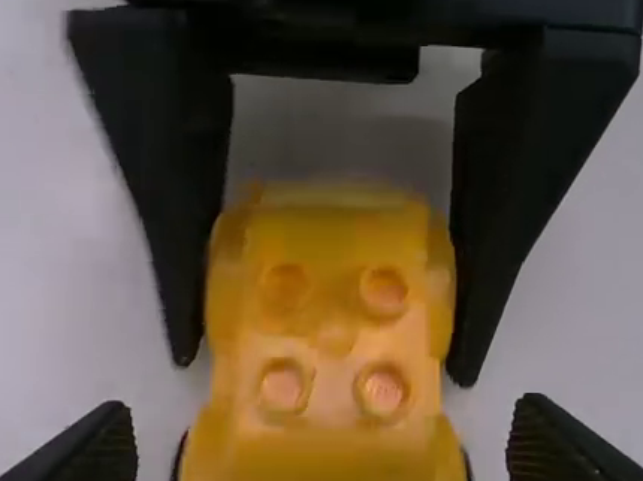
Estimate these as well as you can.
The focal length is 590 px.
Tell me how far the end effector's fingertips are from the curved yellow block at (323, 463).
0.6 cm
